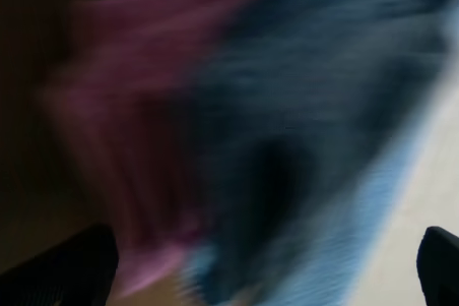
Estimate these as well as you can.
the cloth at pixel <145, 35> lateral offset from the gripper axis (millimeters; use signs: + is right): -33
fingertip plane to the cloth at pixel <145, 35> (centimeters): 2.6
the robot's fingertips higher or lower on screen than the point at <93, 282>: higher
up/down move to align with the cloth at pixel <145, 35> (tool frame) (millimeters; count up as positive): 54
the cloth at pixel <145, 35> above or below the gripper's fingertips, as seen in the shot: above
